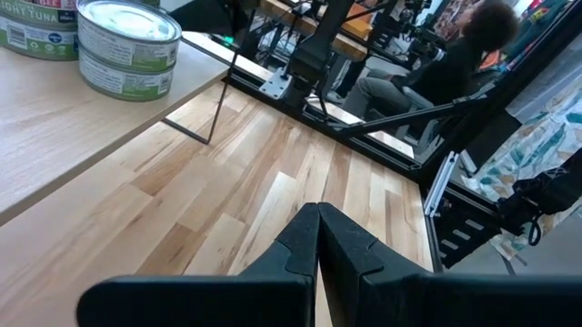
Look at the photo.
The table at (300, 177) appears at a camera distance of 54.8 centimetres.
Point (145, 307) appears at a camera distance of 3.6 centimetres.
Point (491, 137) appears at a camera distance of 313.6 centimetres.
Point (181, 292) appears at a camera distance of 3.5 centimetres.
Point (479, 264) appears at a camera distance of 210.2 centimetres.
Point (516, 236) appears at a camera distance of 72.3 centimetres.
